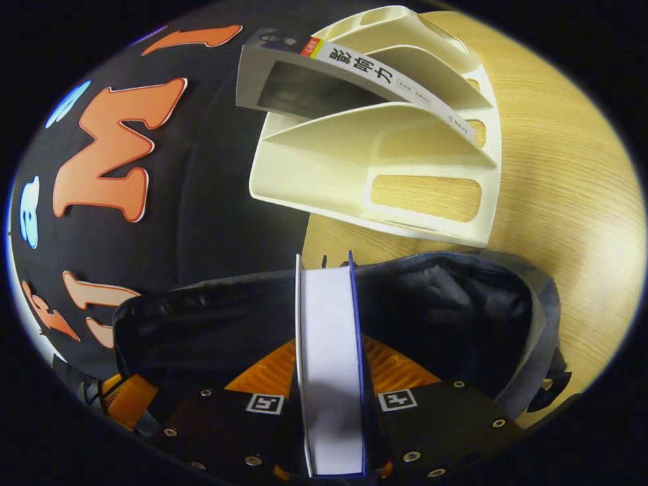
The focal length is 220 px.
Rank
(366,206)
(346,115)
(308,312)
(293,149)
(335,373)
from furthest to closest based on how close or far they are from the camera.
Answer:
(366,206), (293,149), (346,115), (308,312), (335,373)

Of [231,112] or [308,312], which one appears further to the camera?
[231,112]

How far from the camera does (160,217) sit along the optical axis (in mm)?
342

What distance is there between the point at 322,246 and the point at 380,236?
181 millimetres

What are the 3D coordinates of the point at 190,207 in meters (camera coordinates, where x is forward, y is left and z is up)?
(0.382, 0.277, 0.086)

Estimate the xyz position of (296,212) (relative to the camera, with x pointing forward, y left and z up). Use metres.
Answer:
(0.524, 0.067, 0.086)

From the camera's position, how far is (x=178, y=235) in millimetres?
377

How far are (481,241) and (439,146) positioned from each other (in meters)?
0.109

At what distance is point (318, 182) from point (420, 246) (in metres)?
0.180

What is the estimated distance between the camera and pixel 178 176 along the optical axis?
34.1 centimetres

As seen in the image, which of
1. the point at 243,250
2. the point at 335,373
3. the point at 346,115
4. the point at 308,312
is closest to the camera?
the point at 335,373

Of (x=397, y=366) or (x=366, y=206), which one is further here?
(x=366, y=206)

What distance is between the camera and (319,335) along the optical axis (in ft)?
0.340

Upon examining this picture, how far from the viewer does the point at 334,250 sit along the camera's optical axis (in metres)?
0.427

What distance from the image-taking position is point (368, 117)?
0.455 ft

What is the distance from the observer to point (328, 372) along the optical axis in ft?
0.299

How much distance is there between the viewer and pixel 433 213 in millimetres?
228

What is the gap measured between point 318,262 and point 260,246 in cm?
14.3

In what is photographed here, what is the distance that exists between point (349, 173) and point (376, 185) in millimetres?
49

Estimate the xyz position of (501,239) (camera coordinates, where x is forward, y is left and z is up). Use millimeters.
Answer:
(153, -167, 6)

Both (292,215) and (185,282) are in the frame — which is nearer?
(185,282)

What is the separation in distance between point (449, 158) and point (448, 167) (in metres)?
0.023

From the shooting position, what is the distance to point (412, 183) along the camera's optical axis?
25.7 cm
